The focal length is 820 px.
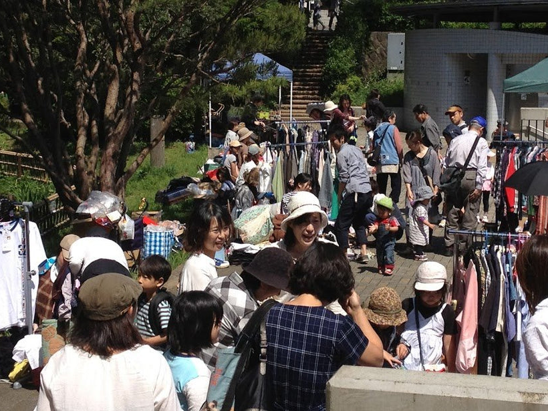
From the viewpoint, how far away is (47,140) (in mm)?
13111

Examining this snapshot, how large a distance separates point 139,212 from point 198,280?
24.9ft

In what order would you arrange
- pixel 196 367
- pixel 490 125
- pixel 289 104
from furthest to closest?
pixel 289 104 > pixel 490 125 > pixel 196 367

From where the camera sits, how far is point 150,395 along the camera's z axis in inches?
147

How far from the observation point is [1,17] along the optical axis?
11.4 meters

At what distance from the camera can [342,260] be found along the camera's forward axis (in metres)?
4.26

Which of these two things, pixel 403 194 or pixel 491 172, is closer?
pixel 491 172

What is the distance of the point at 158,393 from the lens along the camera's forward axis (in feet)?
12.3

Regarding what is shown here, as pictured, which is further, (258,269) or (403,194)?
(403,194)

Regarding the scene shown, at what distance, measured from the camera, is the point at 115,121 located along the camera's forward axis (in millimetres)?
12280

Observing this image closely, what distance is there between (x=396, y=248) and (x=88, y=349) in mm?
8655

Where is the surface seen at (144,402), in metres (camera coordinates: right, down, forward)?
(-0.58, 0.89, 3.72)

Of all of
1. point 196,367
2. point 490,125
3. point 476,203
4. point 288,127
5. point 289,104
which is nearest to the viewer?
point 196,367

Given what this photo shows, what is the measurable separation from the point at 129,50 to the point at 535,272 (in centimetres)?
945

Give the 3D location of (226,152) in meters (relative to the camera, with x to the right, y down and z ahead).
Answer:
(-0.85, -0.96, 14.80)

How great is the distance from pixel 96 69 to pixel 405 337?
9125mm

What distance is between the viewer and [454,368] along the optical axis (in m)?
5.80

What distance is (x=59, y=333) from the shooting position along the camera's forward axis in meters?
6.70

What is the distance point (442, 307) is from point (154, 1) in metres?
6.06

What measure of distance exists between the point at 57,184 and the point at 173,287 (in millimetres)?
2985

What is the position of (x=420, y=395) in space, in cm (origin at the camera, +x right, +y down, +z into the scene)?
(59, 76, 329)

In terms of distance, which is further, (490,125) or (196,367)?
(490,125)

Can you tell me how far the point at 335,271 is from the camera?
4.18m
